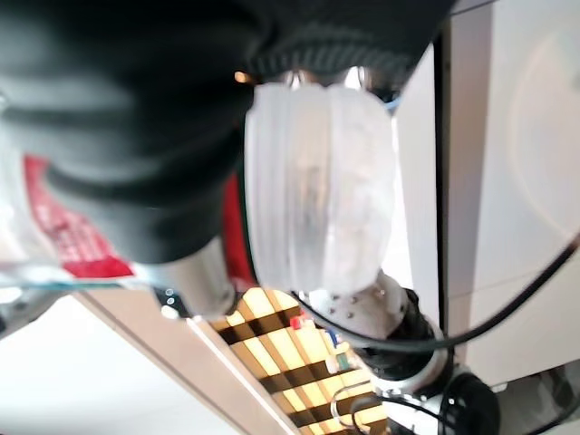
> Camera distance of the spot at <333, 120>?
74 millimetres
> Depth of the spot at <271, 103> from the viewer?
74 millimetres
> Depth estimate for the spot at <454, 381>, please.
274 millimetres
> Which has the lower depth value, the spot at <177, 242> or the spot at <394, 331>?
the spot at <177, 242>
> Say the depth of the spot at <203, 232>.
71 millimetres
